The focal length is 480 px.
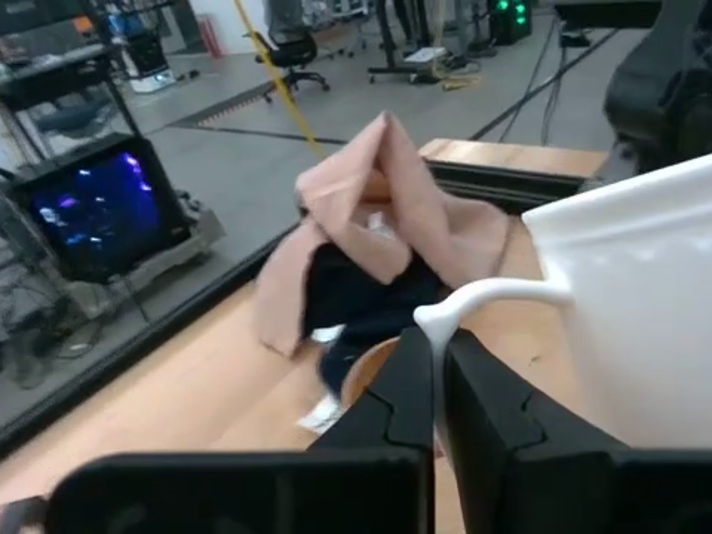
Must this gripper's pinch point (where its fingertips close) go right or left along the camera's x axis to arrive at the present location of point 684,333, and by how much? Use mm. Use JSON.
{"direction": "right", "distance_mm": 60}

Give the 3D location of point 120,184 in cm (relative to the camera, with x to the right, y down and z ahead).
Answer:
(-103.2, -36.3, 219.6)

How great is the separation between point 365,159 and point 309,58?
4.762 meters

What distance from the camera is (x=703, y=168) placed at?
0.319ft

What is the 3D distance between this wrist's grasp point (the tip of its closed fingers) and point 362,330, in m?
0.303

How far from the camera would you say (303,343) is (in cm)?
45.7

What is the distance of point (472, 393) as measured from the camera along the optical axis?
2.89 inches

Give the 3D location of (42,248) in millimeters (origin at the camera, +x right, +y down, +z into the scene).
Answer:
(-1464, -86, 2351)

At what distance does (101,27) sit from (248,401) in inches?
107.68

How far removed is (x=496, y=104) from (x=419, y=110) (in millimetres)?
558

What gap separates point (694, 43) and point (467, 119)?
2.837 m

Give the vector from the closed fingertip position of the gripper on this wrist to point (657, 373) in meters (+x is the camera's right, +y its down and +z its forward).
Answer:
(0.057, 0.006, 0.006)

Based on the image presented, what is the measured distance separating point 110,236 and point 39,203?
0.290 meters

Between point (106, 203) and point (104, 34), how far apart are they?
0.993m

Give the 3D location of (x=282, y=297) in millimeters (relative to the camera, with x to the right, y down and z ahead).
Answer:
(-68, 29, 457)

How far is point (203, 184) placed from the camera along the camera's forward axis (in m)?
3.322

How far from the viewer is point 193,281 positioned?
228.6 centimetres

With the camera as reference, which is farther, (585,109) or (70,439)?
(585,109)

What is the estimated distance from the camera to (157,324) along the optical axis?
52.5 cm

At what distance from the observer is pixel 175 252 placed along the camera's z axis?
232.7 centimetres

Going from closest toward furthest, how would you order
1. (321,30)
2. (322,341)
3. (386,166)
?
(322,341) < (386,166) < (321,30)

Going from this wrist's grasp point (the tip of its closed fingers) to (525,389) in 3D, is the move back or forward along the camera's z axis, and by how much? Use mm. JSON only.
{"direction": "back", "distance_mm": 35}

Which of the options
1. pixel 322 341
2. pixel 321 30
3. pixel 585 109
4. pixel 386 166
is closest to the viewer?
pixel 322 341

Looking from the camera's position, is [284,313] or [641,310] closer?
[641,310]

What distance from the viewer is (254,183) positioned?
310.6cm

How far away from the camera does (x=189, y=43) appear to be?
5.274 metres

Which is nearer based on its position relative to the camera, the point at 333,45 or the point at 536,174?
the point at 536,174
